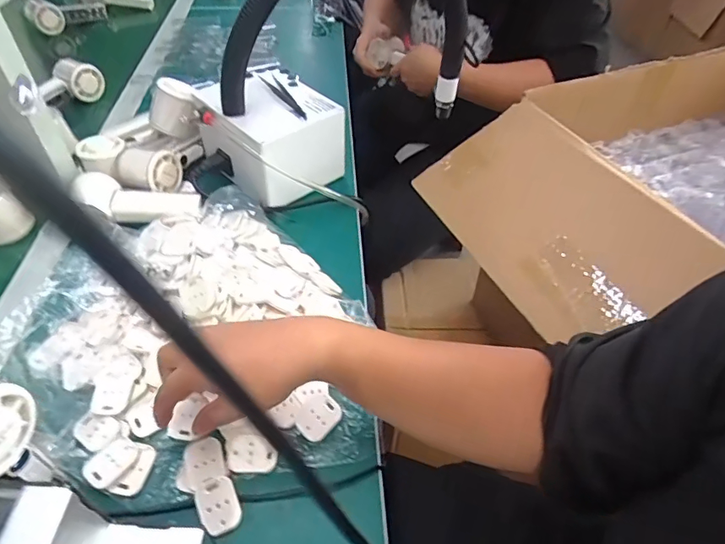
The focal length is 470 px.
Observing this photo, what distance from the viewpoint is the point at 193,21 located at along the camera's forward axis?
3.060ft

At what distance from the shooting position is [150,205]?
0.565 meters

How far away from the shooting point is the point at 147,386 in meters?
0.424

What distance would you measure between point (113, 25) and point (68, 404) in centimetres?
95.8

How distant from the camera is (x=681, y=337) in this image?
0.799ft

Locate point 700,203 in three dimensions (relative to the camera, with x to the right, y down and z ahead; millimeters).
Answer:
(444, -91, 631)

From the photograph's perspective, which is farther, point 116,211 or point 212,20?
point 212,20

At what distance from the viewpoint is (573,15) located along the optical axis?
0.720 m

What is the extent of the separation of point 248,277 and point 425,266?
525mm

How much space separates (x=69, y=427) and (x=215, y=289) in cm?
16.8

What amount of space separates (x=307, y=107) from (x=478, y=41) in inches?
16.64

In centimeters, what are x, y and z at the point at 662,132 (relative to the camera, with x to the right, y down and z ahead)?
(45.0, -21.0, 72.0)

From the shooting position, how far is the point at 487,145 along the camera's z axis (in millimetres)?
557

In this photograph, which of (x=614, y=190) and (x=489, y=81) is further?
(x=489, y=81)

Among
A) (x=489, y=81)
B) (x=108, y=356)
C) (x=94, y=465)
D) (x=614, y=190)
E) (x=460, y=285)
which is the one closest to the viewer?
(x=94, y=465)

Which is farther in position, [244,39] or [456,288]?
[456,288]

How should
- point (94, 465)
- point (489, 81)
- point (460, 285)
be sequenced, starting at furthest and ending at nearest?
point (460, 285), point (489, 81), point (94, 465)

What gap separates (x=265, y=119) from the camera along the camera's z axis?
561mm

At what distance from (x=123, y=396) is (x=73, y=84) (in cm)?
57.4

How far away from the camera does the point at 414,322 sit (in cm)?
86.1

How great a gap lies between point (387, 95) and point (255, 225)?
0.472 meters

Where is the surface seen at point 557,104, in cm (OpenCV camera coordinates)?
(26.3, -22.7, 64.6)

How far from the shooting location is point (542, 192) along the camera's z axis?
1.725 feet
